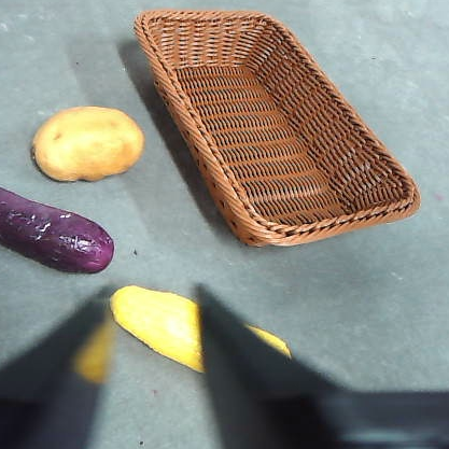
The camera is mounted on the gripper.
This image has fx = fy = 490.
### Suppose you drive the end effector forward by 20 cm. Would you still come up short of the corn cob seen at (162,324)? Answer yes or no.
no

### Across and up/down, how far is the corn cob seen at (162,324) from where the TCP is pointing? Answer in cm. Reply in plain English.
Jog 1 cm to the right and 12 cm down.

